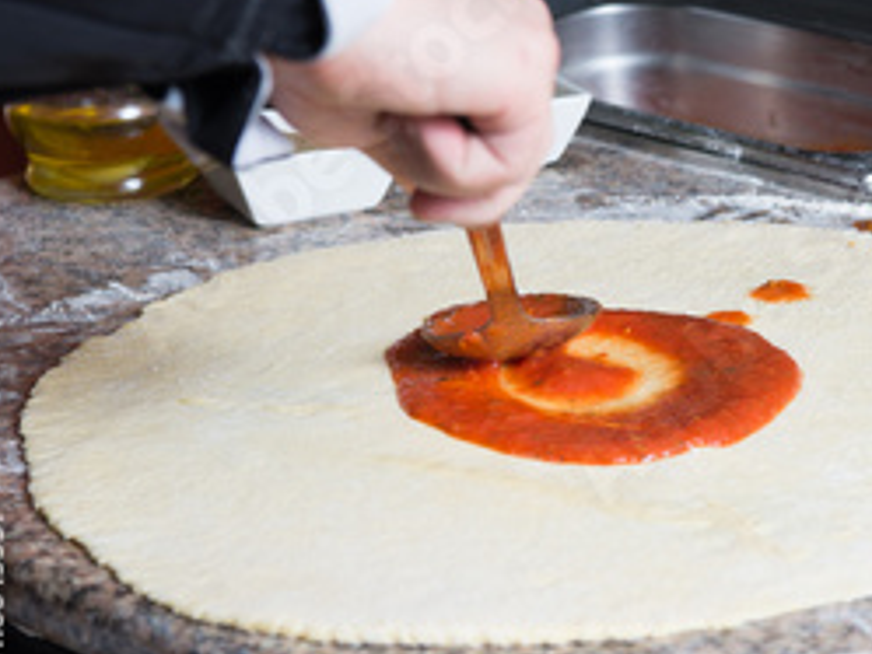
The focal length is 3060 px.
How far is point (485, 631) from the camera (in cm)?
99.4
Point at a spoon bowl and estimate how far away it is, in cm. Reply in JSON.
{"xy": [506, 313], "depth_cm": 115.2}
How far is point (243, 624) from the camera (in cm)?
100.4
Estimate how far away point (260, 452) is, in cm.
110.5
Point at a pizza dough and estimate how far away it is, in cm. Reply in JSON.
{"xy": [530, 547], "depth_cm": 103.7}
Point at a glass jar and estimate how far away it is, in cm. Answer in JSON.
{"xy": [99, 145], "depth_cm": 136.0}
